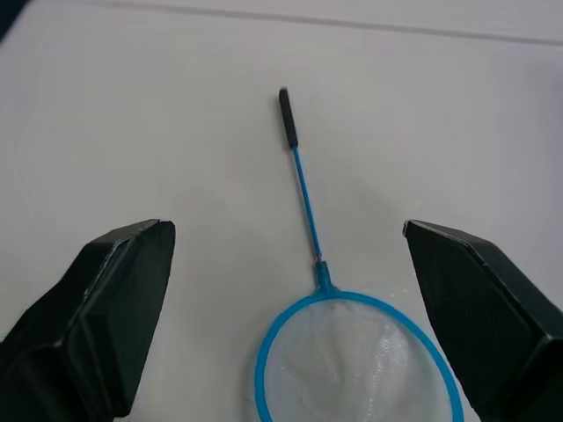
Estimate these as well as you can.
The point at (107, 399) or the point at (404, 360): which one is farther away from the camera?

point at (404, 360)

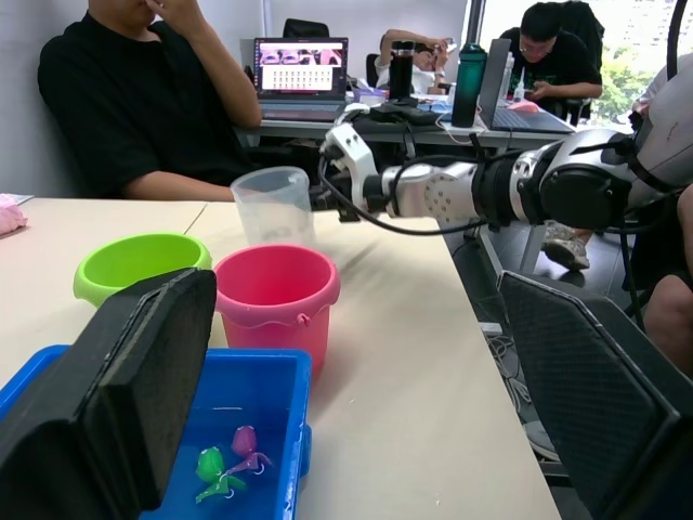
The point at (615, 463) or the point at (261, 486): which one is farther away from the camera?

point at (261, 486)

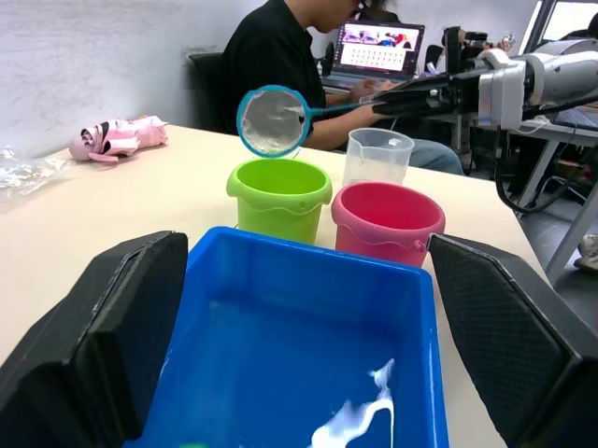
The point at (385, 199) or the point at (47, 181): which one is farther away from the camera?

point at (47, 181)

